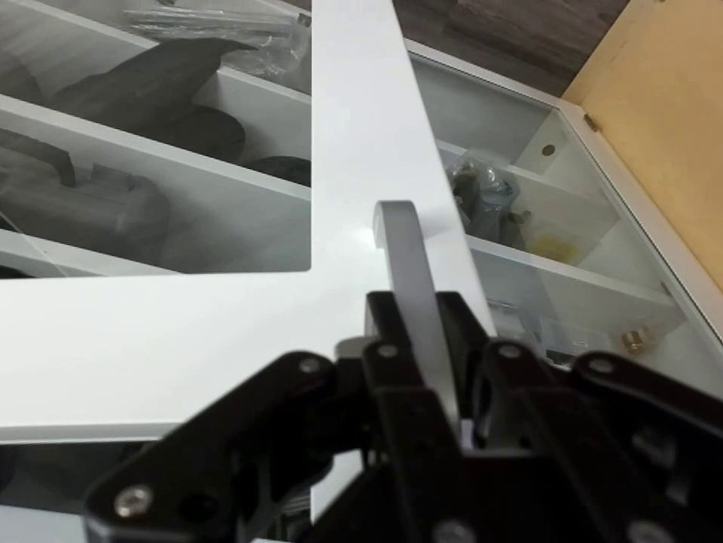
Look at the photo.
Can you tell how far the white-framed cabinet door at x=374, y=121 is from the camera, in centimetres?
~28.5 cm
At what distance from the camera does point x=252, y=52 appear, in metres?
~0.907 m
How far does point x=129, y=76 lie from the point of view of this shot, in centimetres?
~75.2 cm
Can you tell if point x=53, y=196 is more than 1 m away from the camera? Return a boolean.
False
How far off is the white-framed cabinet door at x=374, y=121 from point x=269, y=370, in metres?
~0.197 m
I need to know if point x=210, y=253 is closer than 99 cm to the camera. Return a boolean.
True
